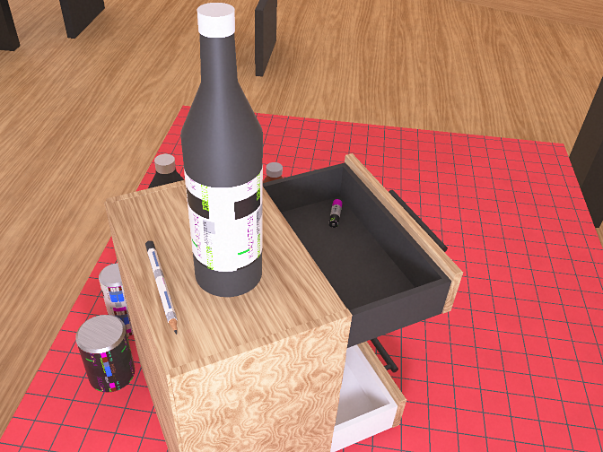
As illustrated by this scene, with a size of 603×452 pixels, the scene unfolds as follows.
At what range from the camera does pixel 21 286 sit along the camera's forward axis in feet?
6.391

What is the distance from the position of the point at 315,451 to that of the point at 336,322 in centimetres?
26.9

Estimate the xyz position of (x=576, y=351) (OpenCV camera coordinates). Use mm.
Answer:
(477, 217, 1047)

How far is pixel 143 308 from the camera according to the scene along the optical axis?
0.625 meters

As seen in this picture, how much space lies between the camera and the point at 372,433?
89.1cm

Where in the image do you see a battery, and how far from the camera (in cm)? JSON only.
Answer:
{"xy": [335, 213], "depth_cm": 86.1}

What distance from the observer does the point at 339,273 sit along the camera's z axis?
2.599ft

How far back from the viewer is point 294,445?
2.512 ft

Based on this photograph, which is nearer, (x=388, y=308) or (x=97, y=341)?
(x=388, y=308)

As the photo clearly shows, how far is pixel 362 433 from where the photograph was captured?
2.868 feet

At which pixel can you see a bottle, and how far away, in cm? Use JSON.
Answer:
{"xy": [222, 165], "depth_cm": 52.8}

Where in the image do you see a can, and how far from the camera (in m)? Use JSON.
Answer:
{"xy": [106, 352], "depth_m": 0.869}

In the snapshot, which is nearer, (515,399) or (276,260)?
(276,260)

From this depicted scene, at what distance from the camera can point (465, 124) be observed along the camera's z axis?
9.345ft

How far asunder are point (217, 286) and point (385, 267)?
26.5 cm

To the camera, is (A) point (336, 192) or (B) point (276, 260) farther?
(A) point (336, 192)

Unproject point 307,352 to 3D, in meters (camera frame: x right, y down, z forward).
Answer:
(0.006, 0.136, 0.640)

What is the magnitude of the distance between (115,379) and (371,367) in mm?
397

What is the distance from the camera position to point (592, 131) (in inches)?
85.03

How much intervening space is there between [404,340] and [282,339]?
49.1cm

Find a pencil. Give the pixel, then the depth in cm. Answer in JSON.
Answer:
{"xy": [161, 285], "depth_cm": 63.9}
